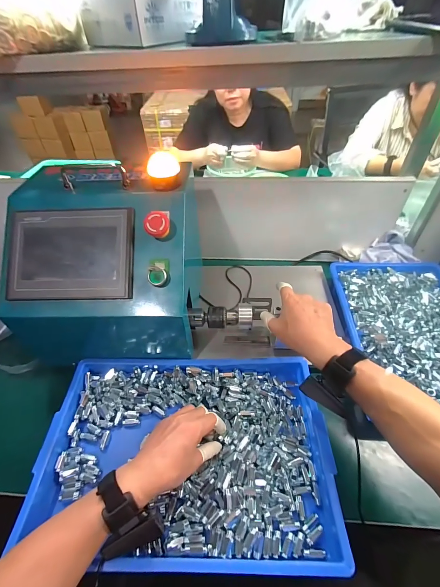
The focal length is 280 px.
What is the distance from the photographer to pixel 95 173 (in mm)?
517

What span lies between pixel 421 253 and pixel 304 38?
1.816 ft

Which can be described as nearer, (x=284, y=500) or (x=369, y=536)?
(x=284, y=500)

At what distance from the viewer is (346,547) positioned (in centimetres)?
31.8

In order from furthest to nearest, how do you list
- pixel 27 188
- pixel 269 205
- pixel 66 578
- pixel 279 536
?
pixel 269 205 > pixel 27 188 > pixel 279 536 > pixel 66 578

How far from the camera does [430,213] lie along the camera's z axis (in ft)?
2.171

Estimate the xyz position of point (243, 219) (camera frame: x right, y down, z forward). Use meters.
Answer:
(0.069, -0.215, 0.824)

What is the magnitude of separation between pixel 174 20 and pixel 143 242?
35.1 cm

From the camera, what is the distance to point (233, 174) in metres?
1.141

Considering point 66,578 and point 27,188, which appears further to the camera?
point 27,188

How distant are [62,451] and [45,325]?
22.9cm

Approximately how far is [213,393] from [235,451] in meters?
0.106

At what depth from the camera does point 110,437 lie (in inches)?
17.70

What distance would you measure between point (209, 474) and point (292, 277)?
1.589ft

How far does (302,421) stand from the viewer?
45.4cm

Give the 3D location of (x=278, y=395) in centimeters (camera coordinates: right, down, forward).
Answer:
(10.5, 18.5, 48.8)

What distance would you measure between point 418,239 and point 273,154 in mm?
645

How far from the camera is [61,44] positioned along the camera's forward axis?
0.437m

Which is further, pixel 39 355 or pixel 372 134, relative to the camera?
pixel 372 134

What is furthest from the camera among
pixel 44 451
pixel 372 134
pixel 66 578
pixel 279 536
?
pixel 372 134

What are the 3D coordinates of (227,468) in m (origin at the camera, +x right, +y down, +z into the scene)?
(0.010, 0.264, 0.400)

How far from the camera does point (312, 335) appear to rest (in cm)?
40.1

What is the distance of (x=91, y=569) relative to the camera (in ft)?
0.985
